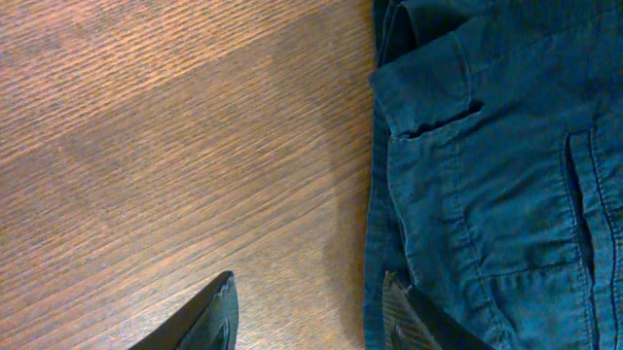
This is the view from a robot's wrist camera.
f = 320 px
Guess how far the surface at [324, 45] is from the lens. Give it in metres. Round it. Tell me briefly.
0.18 m.

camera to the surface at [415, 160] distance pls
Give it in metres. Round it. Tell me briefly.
I'd estimate 0.19 m.

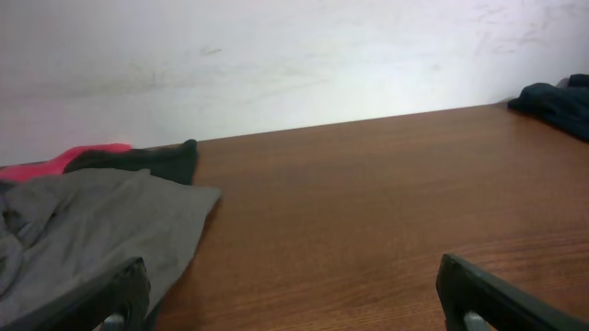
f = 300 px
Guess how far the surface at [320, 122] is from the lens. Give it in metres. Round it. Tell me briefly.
0.64 m.

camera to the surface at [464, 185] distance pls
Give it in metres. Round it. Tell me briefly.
I'd estimate 0.42 m.

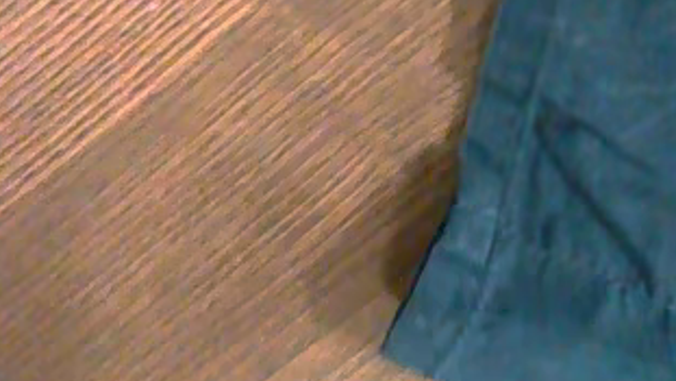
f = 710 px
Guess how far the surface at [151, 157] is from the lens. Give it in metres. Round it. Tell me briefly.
0.18 m.

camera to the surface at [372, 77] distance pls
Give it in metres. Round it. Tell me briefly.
I'd estimate 0.17 m.

